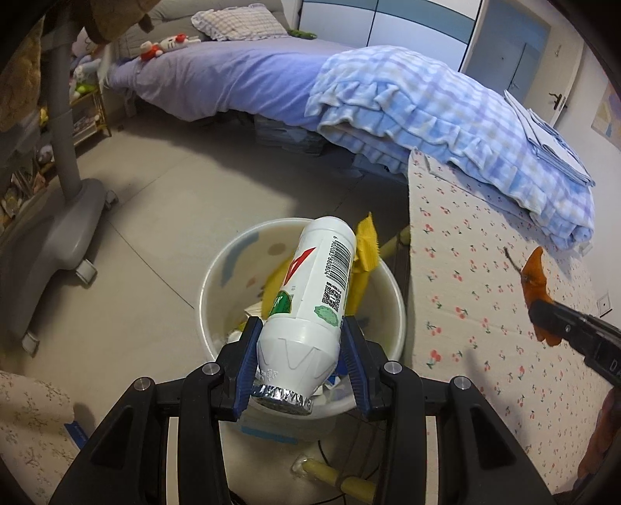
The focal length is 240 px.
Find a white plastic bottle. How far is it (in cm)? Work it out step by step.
Pixel: (311, 303)
Edges: (272, 308), (342, 319)
Span in pixels = √((342 - 272)² + (319 - 308)²) = 71 px
True span ≈ 3.4 cm
Depth = focal length × true span / span in pixels = 240 × 3.4 / 71 = 11.5 cm
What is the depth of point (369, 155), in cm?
52.5
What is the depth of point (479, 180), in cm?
34.7
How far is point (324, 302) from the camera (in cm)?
11.3
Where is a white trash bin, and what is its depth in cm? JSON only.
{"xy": [217, 271], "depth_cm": 20.7}
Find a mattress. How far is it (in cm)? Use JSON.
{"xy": [485, 310], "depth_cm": 21.8}
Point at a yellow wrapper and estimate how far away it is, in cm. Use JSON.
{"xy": [363, 256], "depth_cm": 18.7}
